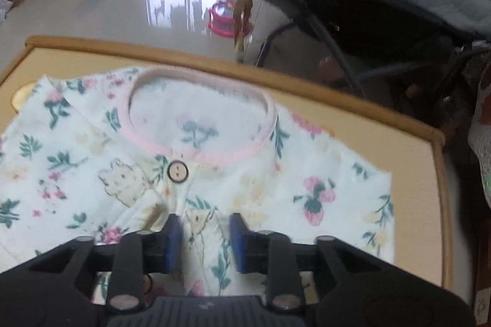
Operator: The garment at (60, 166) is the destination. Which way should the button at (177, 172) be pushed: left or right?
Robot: left
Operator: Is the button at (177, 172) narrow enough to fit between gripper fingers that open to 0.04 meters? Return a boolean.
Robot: true
